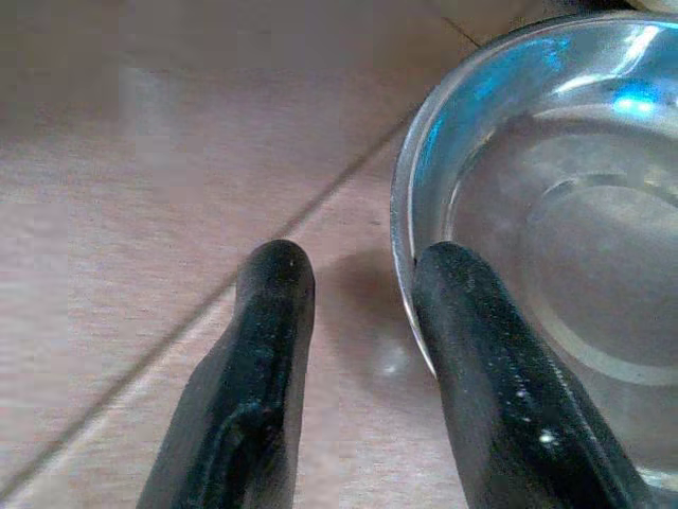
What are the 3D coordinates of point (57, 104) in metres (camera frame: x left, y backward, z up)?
(0.085, -0.125, 0.045)

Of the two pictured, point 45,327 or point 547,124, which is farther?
point 547,124

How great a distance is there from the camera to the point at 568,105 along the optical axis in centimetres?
16.2

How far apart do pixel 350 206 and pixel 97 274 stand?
76mm

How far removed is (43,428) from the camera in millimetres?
93

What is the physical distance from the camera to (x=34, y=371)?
9.6cm

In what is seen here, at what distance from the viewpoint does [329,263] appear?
131 mm

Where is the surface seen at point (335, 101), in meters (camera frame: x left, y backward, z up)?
(0.003, -0.161, 0.058)

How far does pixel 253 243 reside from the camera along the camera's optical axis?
12.7 cm

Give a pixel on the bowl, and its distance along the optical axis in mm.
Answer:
(550, 244), 149 mm

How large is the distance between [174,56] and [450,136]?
0.10 meters

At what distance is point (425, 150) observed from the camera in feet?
0.45

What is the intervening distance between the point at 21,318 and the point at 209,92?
0.291 feet

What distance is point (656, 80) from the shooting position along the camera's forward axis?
158mm

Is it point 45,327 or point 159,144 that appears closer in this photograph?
point 45,327

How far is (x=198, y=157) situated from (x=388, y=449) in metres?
0.10

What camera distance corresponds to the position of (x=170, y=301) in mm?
112

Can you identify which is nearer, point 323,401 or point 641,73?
point 323,401
